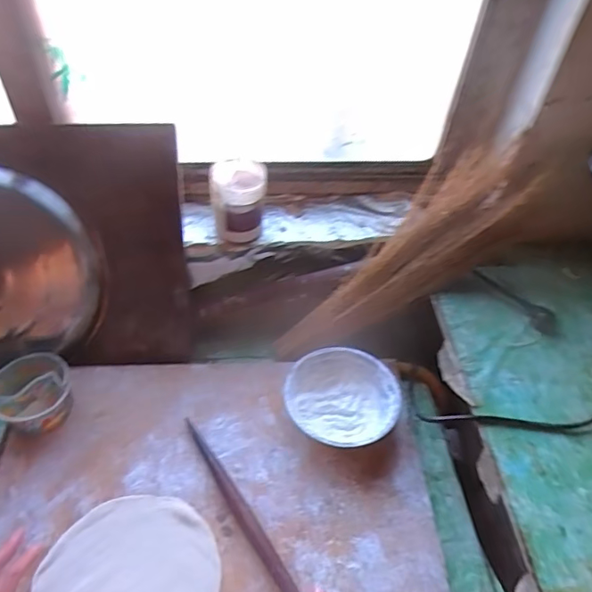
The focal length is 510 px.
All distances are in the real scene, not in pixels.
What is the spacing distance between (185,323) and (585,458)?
603 millimetres

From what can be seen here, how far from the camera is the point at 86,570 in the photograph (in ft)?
2.04

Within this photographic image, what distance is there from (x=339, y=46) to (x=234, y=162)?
23.8 centimetres

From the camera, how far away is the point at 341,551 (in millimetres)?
658

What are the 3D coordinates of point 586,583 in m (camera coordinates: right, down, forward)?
(0.313, 0.310, 0.553)

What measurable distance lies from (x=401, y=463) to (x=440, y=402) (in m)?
0.16

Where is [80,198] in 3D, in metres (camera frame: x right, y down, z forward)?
(-0.339, -0.154, 0.809)

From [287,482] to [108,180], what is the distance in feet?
1.72

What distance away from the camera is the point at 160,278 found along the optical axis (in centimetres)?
83.5

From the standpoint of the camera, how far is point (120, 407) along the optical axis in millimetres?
778

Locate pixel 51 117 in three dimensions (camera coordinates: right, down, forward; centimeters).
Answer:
(-37.5, -27.4, 78.6)

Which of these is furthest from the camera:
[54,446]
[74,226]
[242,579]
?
[74,226]

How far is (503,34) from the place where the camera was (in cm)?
72.1

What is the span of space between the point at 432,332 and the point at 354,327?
5.15 inches

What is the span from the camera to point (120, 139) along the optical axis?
0.76 m

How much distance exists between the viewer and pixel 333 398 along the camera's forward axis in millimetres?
800

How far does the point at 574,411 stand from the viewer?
687 millimetres

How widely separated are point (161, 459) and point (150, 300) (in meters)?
0.26

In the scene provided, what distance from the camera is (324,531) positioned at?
67.2cm

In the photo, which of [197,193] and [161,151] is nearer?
[161,151]

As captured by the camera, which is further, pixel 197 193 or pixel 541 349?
pixel 197 193

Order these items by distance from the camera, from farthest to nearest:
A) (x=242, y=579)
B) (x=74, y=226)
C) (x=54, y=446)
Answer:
1. (x=74, y=226)
2. (x=54, y=446)
3. (x=242, y=579)
